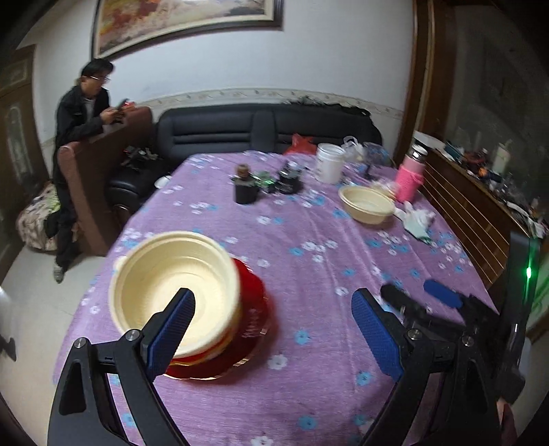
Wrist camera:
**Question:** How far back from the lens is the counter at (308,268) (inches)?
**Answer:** around 14.9 inches

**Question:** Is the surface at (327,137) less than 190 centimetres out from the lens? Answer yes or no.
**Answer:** yes

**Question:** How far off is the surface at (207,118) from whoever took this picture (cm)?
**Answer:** around 139.0 centimetres

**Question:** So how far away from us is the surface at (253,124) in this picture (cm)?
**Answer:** around 142.4 centimetres

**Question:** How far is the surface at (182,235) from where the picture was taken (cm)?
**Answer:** around 23.4 centimetres

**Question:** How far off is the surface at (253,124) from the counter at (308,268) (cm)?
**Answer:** around 137.1 centimetres

